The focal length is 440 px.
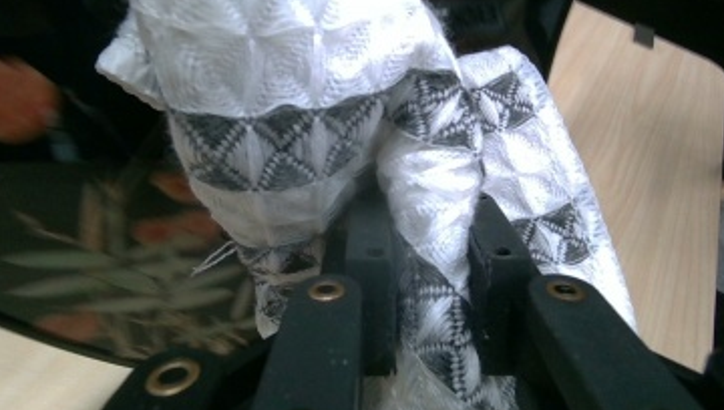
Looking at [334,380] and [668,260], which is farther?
[668,260]

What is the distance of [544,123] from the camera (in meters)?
0.097

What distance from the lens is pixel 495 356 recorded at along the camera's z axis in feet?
0.254

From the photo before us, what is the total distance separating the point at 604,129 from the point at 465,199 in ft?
0.943

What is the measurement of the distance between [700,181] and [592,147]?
8.0cm

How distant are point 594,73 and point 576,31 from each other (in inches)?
2.90

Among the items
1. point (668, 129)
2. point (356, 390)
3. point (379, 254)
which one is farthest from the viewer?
point (668, 129)

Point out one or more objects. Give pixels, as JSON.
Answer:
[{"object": "cloth", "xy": [352, 83]}]

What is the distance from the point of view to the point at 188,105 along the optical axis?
6.8 cm

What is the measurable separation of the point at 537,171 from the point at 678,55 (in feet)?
1.489

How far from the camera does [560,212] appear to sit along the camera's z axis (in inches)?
3.65

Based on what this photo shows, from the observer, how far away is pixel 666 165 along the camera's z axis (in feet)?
0.982

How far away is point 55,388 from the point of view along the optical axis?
0.508 ft

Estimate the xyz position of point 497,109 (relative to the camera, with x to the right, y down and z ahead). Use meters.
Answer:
(0.030, -0.021, 0.095)

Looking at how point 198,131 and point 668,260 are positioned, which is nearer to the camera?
point 198,131

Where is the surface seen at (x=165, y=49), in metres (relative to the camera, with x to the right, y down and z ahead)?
(-0.029, -0.023, 0.064)

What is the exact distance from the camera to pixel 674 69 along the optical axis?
15.74 inches

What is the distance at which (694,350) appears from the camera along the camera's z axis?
0.207m
